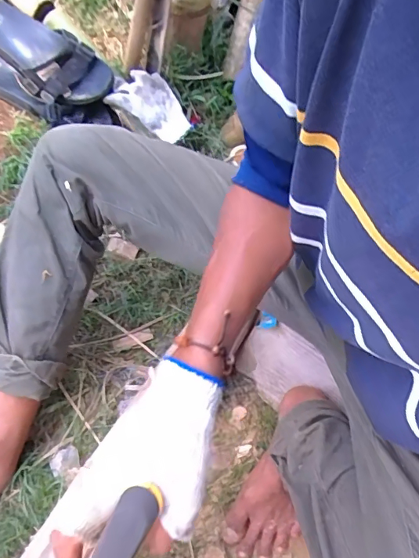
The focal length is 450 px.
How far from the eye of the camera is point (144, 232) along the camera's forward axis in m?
0.557

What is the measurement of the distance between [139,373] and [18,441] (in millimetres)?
203

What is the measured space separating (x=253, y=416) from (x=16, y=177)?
582 mm

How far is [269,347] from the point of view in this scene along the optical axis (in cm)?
72.1

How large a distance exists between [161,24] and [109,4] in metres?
0.205

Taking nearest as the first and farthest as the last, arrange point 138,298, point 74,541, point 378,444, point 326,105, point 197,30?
point 326,105
point 74,541
point 378,444
point 138,298
point 197,30

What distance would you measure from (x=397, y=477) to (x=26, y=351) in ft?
1.470

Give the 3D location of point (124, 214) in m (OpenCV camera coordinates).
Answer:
(-0.103, -0.079, 0.546)

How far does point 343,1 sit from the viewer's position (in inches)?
8.22

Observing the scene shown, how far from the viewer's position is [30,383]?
1.919 feet

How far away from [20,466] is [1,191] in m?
0.459

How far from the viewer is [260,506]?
0.639 metres

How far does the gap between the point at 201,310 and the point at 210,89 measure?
74.5 cm

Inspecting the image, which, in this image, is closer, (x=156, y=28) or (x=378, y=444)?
(x=378, y=444)

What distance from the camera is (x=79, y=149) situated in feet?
1.751

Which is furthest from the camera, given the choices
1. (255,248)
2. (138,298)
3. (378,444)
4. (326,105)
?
(138,298)

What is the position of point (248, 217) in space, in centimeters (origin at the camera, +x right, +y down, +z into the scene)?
(3.4, -5.4, 38.9)

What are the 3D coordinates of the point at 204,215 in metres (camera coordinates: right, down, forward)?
(-0.007, -0.078, 0.552)

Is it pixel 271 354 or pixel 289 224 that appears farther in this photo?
pixel 271 354

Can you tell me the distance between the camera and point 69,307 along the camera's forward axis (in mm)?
600

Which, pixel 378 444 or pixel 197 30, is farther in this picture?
pixel 197 30

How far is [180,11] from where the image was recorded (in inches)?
33.27

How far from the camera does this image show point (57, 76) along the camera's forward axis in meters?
0.824
